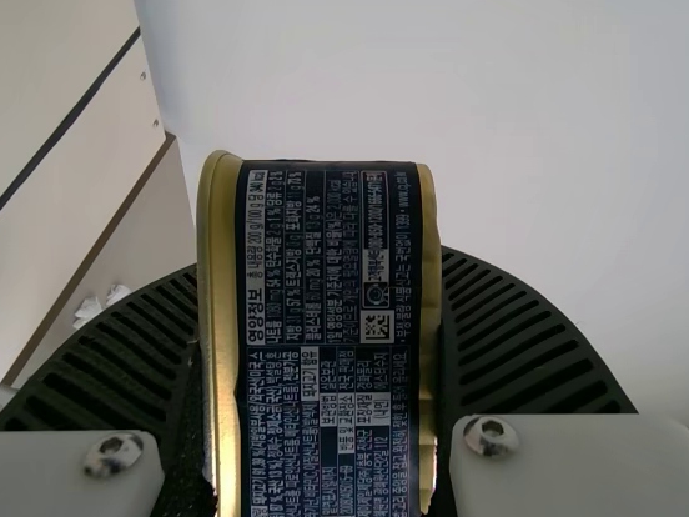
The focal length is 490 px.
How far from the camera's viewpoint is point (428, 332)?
9.8 cm

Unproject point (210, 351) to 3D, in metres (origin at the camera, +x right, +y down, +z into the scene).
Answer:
(-0.026, 0.018, 0.098)

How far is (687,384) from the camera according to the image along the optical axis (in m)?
1.164

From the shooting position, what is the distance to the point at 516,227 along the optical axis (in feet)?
2.886

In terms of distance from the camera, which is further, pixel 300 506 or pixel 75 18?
pixel 75 18

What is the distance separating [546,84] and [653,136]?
18.3 cm

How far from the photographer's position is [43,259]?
2.463ft

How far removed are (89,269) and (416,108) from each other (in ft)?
2.125

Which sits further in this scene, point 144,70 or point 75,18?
point 144,70

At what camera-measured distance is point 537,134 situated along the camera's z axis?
709mm

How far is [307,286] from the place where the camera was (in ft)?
0.318

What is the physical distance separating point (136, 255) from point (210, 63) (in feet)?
1.623

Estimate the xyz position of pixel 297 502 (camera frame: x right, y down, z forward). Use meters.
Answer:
(-0.009, 0.050, 0.101)

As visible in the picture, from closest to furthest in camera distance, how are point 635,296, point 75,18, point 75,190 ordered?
point 75,18, point 75,190, point 635,296

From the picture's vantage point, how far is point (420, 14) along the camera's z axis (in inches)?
23.44

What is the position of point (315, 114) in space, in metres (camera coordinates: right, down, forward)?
(-0.047, -0.234, 0.783)

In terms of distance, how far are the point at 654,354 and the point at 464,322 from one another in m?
1.234

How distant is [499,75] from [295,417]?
652 mm

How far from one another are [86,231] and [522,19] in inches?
29.50

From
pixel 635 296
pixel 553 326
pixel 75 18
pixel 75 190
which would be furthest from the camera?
pixel 635 296

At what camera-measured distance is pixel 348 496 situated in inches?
3.99

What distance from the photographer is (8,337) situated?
2.443 feet

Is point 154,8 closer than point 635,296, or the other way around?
point 154,8
